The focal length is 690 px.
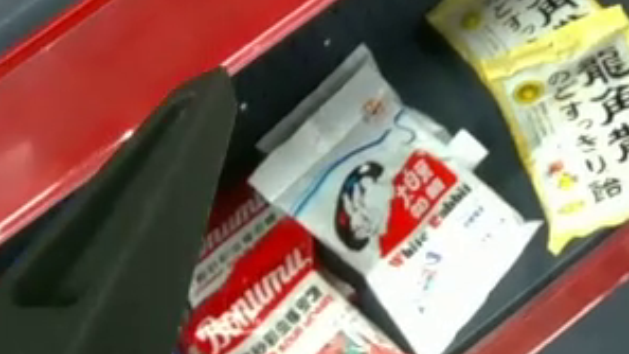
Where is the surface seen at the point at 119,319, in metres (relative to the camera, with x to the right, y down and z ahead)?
(-0.023, 0.017, 0.092)

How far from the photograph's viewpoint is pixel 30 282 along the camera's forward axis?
0.302ft

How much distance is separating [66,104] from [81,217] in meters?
0.119

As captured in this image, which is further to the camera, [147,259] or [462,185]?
[462,185]

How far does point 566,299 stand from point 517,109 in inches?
6.32

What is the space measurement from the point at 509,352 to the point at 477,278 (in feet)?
0.223

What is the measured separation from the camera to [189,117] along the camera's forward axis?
0.377 feet

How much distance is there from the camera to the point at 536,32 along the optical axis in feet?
1.939

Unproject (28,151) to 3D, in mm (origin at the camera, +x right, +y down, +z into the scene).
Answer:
(-77, -8, 213)

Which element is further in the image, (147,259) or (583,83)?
(583,83)

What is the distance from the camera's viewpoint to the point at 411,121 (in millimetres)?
575

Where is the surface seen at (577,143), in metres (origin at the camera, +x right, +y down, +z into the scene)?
(0.208, -0.025, 0.523)

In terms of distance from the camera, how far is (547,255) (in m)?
0.519

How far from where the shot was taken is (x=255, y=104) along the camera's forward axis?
66.2 cm

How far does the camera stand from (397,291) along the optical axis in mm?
537

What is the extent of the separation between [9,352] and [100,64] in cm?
13.6

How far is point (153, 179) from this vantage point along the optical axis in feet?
0.343

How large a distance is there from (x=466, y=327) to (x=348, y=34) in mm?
289

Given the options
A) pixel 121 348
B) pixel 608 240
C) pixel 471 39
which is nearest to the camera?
pixel 121 348

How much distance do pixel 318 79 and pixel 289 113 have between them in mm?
43

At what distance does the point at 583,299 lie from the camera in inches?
20.92

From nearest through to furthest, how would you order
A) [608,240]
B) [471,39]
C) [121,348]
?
[121,348], [608,240], [471,39]
